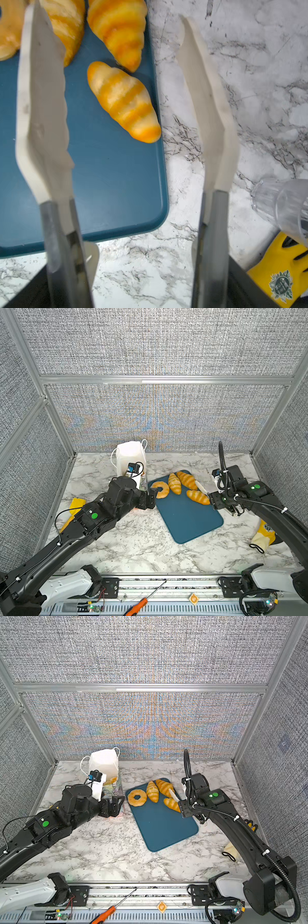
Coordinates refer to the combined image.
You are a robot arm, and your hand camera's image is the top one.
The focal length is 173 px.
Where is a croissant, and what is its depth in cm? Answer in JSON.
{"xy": [122, 101], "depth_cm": 22.5}
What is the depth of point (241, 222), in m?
0.283
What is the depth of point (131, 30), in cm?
22.7
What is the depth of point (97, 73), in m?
0.226
